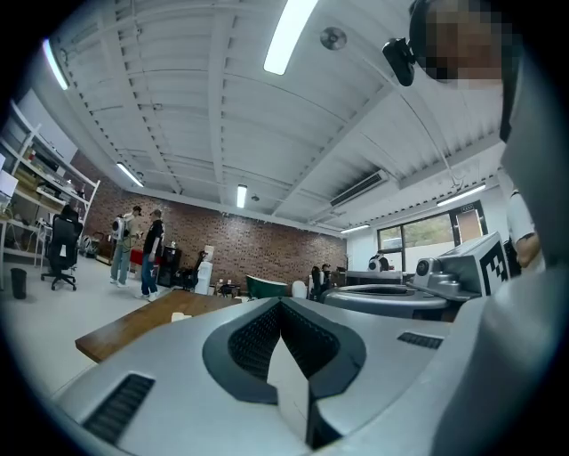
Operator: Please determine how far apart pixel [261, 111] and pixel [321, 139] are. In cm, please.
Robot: roughly 95 cm
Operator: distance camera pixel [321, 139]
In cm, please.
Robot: roughly 179 cm
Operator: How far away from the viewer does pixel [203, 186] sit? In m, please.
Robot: roughly 3.41 m
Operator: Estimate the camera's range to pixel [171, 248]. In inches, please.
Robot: roughly 114 in
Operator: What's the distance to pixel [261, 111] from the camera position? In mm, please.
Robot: roughly 1438 mm
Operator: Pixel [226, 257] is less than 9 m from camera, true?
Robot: yes
